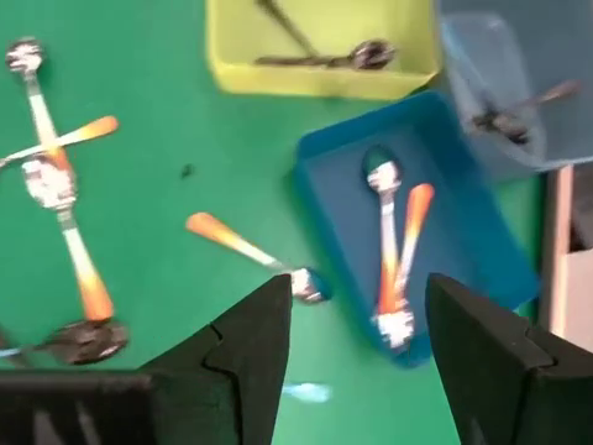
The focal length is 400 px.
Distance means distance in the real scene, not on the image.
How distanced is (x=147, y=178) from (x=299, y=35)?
25.3 cm

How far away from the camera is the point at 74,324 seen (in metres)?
0.392

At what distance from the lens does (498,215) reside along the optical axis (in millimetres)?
434

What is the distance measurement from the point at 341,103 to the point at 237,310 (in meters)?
0.450

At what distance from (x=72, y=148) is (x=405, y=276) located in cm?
39.0

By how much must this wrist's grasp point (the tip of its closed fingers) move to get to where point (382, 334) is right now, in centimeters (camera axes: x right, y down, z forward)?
(7.6, 10.0, 31.3)

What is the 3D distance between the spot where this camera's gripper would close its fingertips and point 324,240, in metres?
0.345

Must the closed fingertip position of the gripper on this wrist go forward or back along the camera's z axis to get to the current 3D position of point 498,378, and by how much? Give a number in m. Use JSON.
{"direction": "back", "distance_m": 0.040}

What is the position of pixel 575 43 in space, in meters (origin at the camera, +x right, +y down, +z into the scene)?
(0.339, -0.218, 0.466)

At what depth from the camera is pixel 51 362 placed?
383 millimetres

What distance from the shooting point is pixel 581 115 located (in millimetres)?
467

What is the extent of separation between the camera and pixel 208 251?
0.432 meters

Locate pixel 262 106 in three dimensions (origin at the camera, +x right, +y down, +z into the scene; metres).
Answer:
(-0.039, -0.136, 0.472)

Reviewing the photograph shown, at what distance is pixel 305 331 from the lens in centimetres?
43.6

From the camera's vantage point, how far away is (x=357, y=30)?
1.669 feet

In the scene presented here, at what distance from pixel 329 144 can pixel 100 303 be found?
29.1cm

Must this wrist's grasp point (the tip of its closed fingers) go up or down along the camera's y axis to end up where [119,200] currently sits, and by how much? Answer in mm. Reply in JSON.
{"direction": "up", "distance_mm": 41}

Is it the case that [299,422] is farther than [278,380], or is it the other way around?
[299,422]

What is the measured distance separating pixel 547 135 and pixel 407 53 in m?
0.216

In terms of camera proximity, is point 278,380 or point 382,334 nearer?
point 278,380

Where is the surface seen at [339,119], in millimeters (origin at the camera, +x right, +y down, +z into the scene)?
(53, -126, 488)

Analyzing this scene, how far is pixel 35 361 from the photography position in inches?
14.97

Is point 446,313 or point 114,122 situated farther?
point 114,122

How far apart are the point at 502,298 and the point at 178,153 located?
1.323 ft

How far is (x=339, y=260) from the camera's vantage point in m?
0.427
